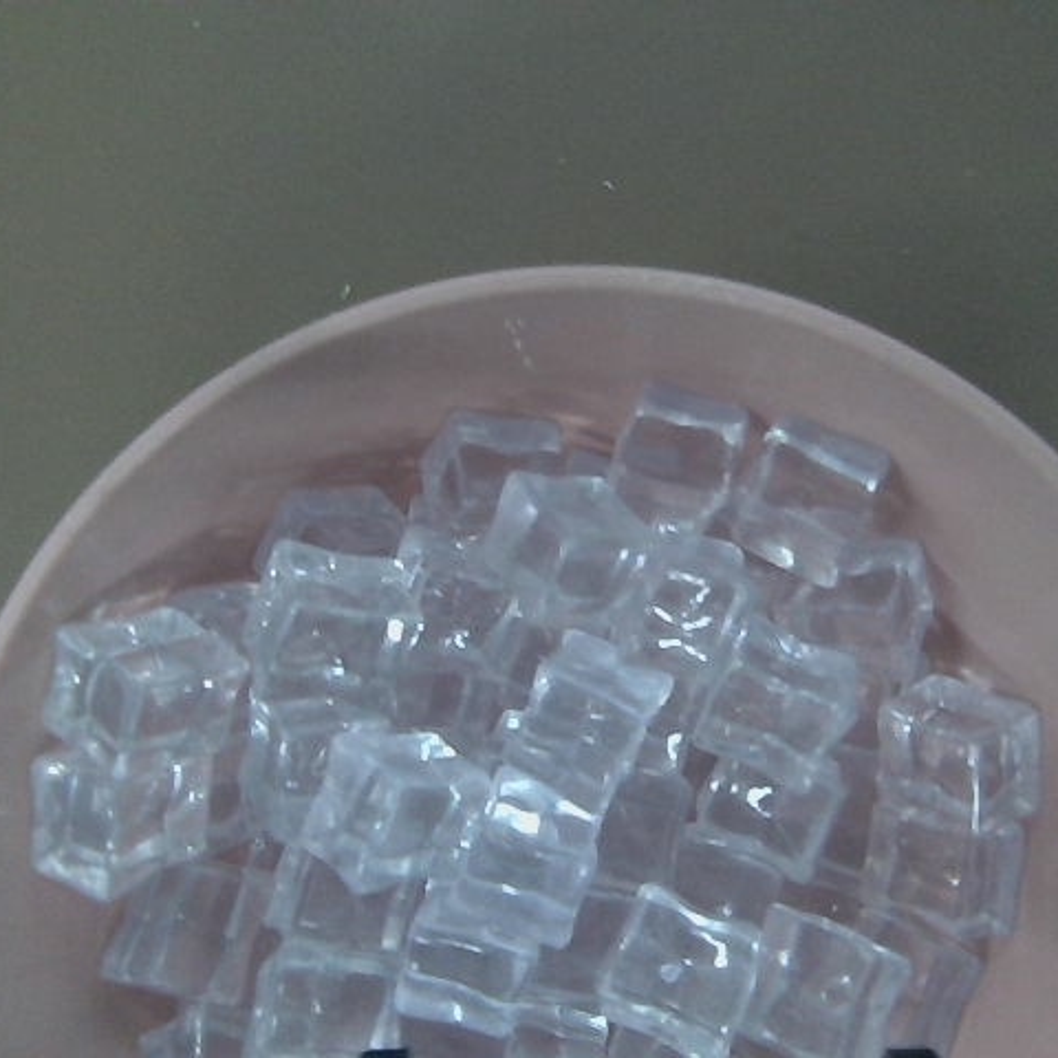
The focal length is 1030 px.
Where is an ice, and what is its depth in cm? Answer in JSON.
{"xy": [677, 450], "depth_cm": 19.3}
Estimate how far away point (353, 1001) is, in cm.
18.5
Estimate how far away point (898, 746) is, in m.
0.198
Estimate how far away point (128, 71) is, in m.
0.260
